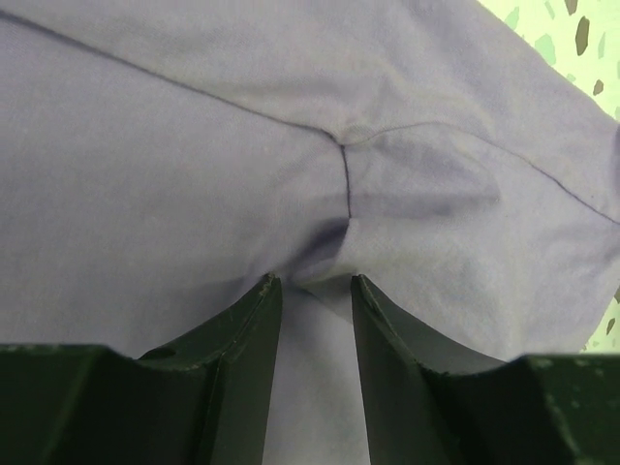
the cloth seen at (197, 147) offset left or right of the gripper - 4.1 centimeters to the left
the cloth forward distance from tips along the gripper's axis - 2.8 centimeters
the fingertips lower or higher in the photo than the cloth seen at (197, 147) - lower
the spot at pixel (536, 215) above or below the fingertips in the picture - above
